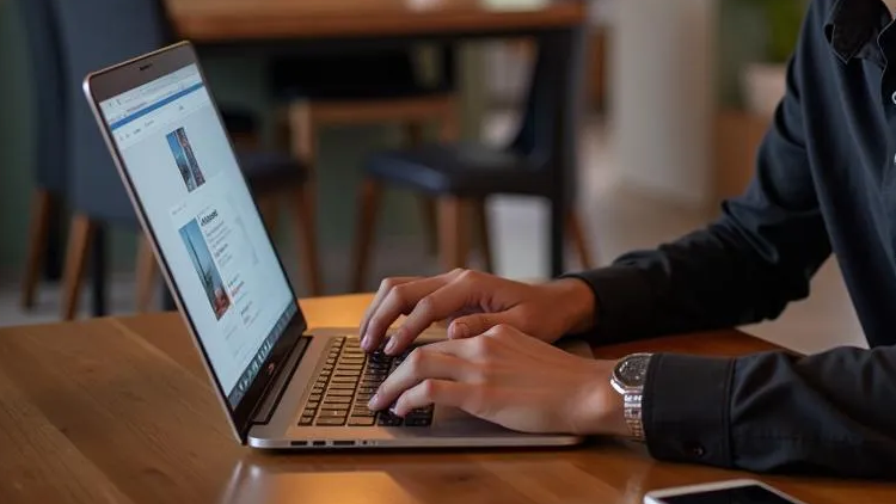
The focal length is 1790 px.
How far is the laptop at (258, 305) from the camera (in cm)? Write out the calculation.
Endpoints: (96, 70), (465, 448)
True size ≈ 37.0 cm
Apparent size = √((465 - 96)² + (448 - 70)²) = 528 px
Depth = focal length × true size / apparent size = 1790 × 37.0 / 528 = 125.4 cm
